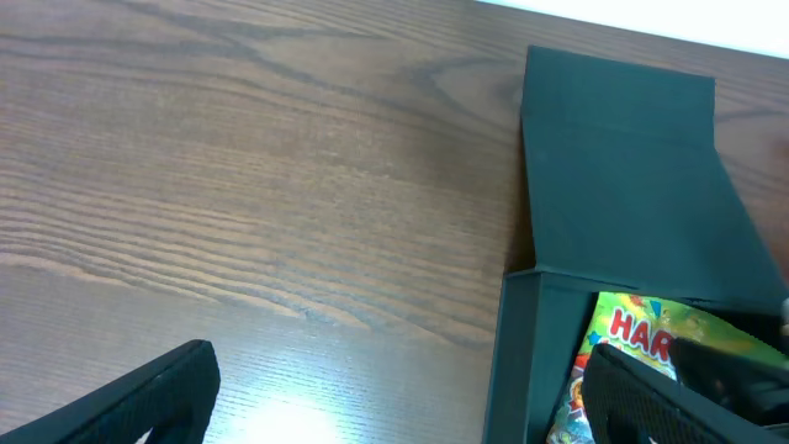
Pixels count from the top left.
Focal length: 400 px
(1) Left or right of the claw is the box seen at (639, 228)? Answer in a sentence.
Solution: To grasp the box, the jaws have to slide right.
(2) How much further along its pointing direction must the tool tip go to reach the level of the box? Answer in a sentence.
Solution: Along the gripper's pointing direction, the box lies ahead of the fingertips by 0.23 m.
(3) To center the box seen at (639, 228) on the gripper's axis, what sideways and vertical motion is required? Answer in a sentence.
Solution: In the gripper's own frame, pointing the fingers straight at the box seen at (639, 228) calls for a shift of 0.20 m to the right and 0.08 m down.
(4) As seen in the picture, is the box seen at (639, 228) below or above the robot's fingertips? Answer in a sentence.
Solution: In the picture, the box seen at (639, 228) is above the robot's fingertips.
